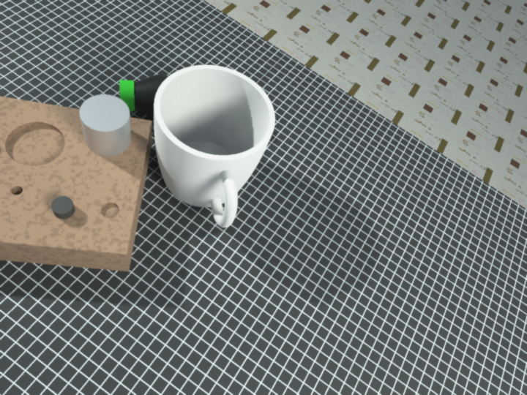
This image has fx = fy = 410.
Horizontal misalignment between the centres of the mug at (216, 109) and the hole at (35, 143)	14.4 cm
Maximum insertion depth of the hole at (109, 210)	0.3 cm
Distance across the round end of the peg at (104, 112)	3.8 cm
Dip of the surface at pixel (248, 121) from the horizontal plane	86°
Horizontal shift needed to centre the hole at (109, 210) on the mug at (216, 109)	10.4 cm
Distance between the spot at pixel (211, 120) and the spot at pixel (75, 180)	14.1 cm
